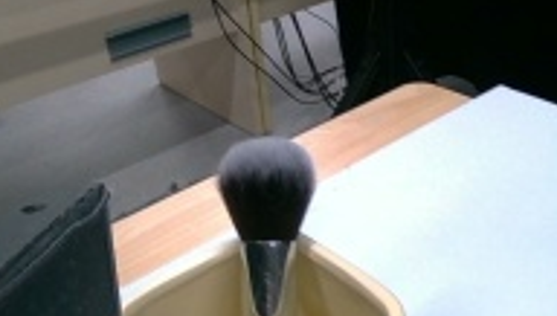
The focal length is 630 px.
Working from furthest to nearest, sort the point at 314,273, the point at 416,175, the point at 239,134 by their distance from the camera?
the point at 239,134 > the point at 416,175 > the point at 314,273

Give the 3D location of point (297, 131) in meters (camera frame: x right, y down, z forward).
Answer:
(0.059, -0.074, 1.792)

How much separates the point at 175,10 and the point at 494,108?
1.110 metres

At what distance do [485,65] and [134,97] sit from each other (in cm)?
125.2

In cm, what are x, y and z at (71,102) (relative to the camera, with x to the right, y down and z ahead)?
(-66.7, -17.9, 213.9)

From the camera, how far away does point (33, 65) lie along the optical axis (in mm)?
1385

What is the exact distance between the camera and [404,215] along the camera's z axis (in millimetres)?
424

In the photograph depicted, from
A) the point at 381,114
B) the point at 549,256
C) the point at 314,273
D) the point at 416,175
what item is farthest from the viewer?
the point at 381,114

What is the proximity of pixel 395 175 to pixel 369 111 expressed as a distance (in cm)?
14.0

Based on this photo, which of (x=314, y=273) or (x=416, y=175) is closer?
(x=314, y=273)

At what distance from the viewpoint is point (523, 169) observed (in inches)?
17.89

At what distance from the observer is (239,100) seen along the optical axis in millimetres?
1807

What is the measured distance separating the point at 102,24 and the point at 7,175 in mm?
592

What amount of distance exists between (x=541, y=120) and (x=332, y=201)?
0.205 metres

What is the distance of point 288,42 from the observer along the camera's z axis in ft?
5.809

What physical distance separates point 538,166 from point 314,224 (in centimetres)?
17.6

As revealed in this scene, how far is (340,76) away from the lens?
6.376 feet

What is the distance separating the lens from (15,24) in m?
1.330

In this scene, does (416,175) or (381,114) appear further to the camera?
(381,114)

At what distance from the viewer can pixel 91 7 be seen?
140.0 centimetres

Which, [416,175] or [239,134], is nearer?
[416,175]

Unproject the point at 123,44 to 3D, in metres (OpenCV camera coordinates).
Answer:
(-0.346, -0.257, 1.479)

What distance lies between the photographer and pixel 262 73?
1.709 m
